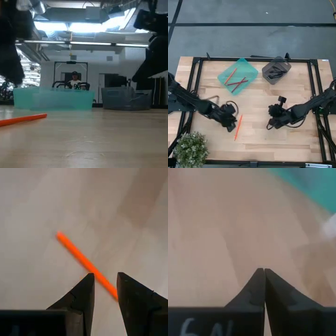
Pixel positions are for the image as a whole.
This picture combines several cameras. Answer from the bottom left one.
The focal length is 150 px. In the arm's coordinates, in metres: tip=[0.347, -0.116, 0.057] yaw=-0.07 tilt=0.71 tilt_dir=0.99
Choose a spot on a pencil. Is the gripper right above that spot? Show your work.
Pencil: at (82, 261)
Where the gripper would land: (75, 284)
Error right in the image ≈ 0.008 m
Error up in the image ≈ 0.026 m
Image right, in the arm's axes = (cos(yaw), sin(yaw)) = (cos(-0.07), sin(-0.07)) = (0.998, -0.070)
Image up, in the arm's axes = (-sin(yaw), cos(yaw)) = (0.070, 0.998)
Move = error right * image right + error up * image up = 0.008 * (0.998, -0.070) + 0.026 * (0.070, 0.998) = (0.010, 0.025) m
Goal = tip + move = (0.347, -0.116) + (0.010, 0.025) = (0.357, -0.091) m
Distance to move = sqrt(0.010^2 + 0.025^2) = 0.027 m
Lined up (within 0.02 m)? 0.027 >= 0.02, so no
